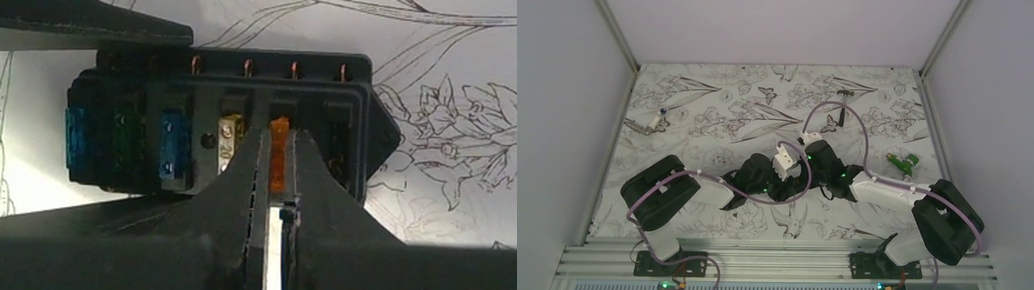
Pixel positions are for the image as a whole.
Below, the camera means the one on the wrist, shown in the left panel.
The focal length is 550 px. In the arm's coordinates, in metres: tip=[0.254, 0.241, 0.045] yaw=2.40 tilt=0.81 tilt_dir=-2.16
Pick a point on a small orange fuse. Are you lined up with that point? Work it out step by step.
Small orange fuse: at (280, 158)
Spot straight below the gripper: (285, 120)
Error right in the picture ≈ 0.008 m
Error up in the picture ≈ 0.002 m
Picture right, in the arm's axes = (cos(yaw), sin(yaw)) = (cos(2.40), sin(2.40)) = (-0.737, 0.675)
Picture up, in the arm's axes = (-sin(yaw), cos(yaw)) = (-0.675, -0.737)
Move = error right * picture right + error up * picture up = 0.008 * (-0.737, 0.675) + 0.002 * (-0.675, -0.737) = (-0.007, 0.004) m
Goal = tip + move = (0.254, 0.241) + (-0.007, 0.004) = (0.247, 0.245) m
Length of the move = sqrt((-0.007)^2 + 0.004^2) = 0.008 m
Lined up (within 0.02 m)? 0.008 < 0.02, so yes
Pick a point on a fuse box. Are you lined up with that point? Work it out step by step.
Fuse box: at (217, 123)
Spot straight below the gripper: (285, 120)
Error right in the picture ≈ -0.018 m
Error up in the picture ≈ 0.003 m
Picture right, in the arm's axes = (cos(yaw), sin(yaw)) = (cos(2.40), sin(2.40)) = (-0.737, 0.675)
Picture up, in the arm's axes = (-sin(yaw), cos(yaw)) = (-0.675, -0.737)
Move = error right * picture right + error up * picture up = -0.018 * (-0.737, 0.675) + 0.003 * (-0.675, -0.737) = (0.011, -0.014) m
Goal = tip + move = (0.254, 0.241) + (0.011, -0.014) = (0.265, 0.227) m
Length of the move = sqrt(0.011^2 + (-0.014)^2) = 0.018 m
Lined up (within 0.02 m)? 0.018 < 0.02, so yes
